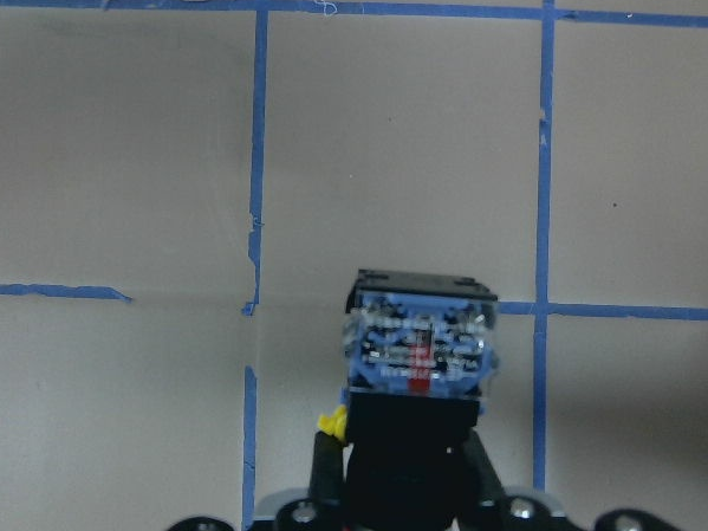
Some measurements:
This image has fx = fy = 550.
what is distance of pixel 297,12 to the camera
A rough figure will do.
46 cm
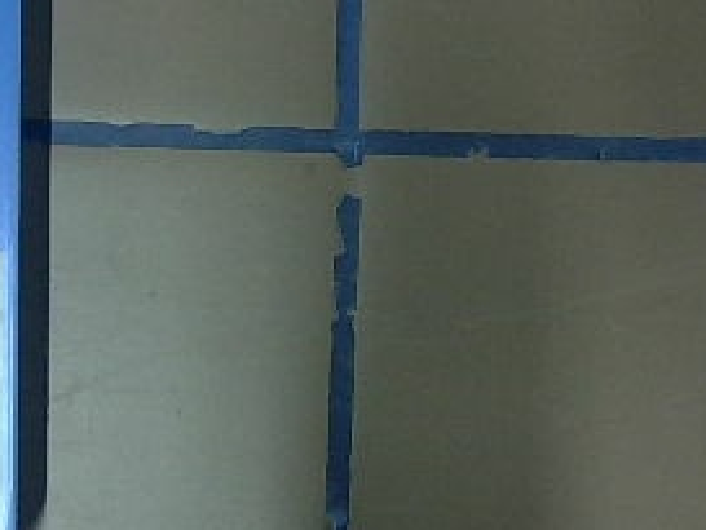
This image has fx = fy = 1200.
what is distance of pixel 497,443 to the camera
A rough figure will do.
50 cm
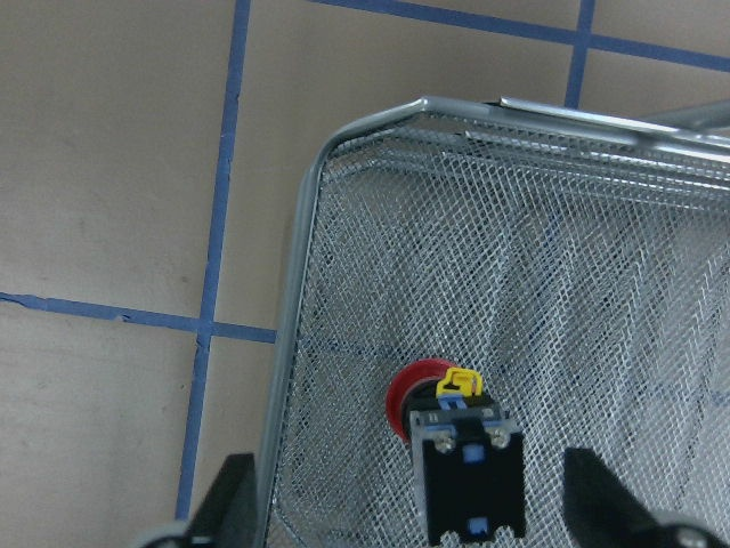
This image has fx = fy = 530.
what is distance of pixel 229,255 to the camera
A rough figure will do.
38 cm
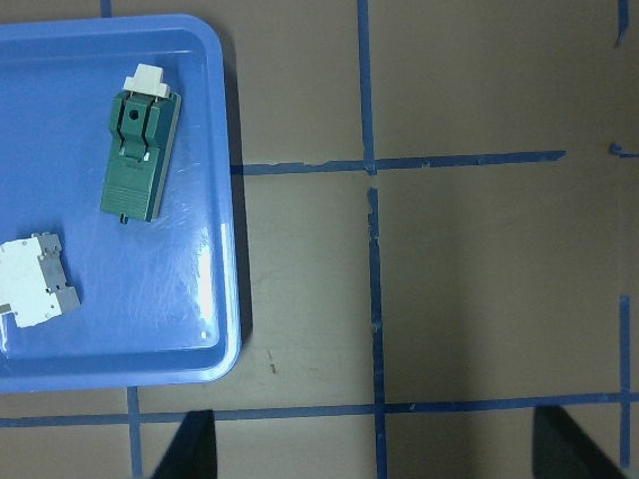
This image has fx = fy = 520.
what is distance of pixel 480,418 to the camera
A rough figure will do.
51 cm
